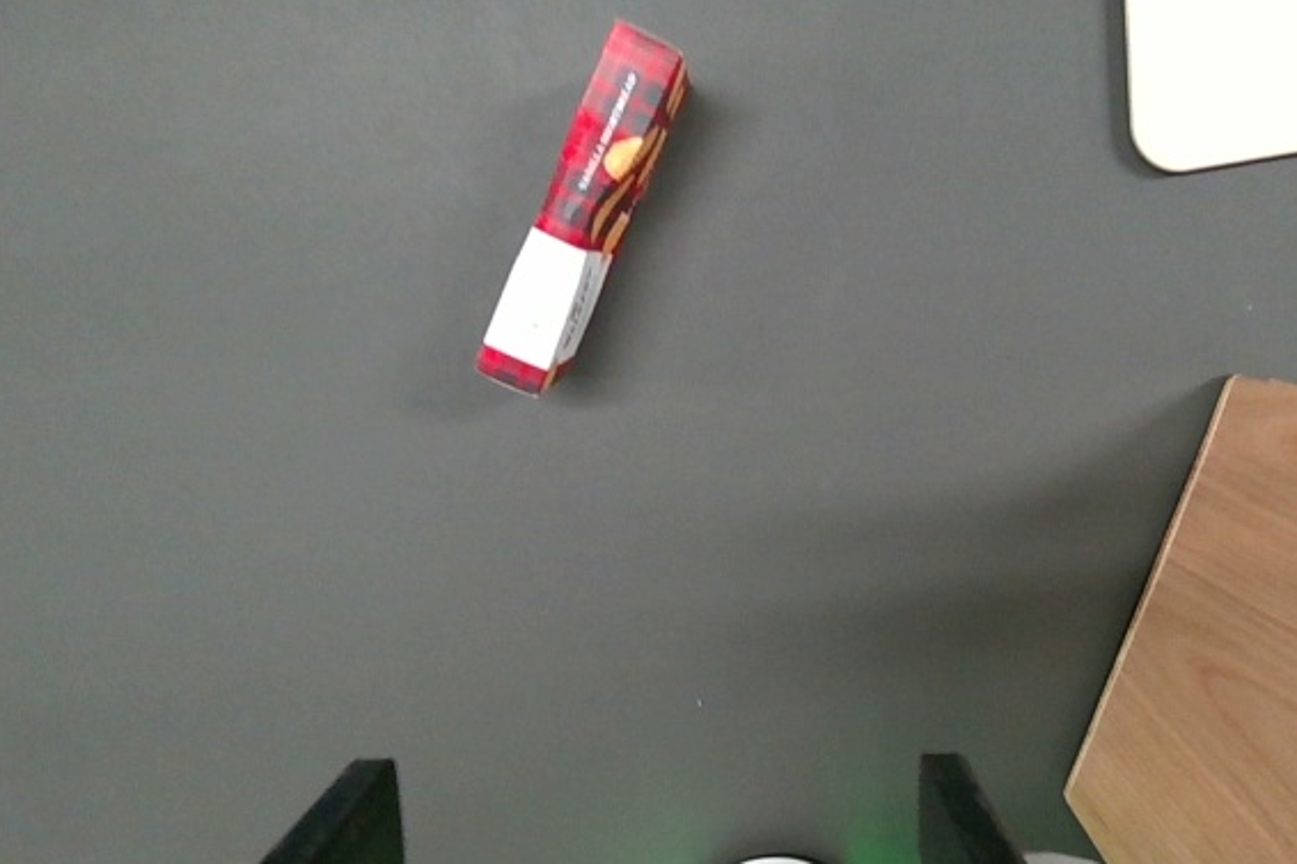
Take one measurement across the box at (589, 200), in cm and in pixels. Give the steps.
Physical size ~ 21.3 cm
Opposite edges: (511, 385), (658, 39)
Apparent size = sqrt((658 - 511)**2 + (385 - 39)**2) = 376 px
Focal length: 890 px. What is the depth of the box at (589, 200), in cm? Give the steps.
Depth = focal length * physical size / apparent size = 890 * 21.3 / 376 = 50.4 cm
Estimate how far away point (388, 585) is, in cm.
66.4
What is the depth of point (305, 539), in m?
0.654
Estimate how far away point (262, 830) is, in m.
0.720
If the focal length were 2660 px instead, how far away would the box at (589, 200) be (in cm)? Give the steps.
Depth = focal length * physical size / apparent size = 2660 * 21.3 / 376 = 150.7 cm
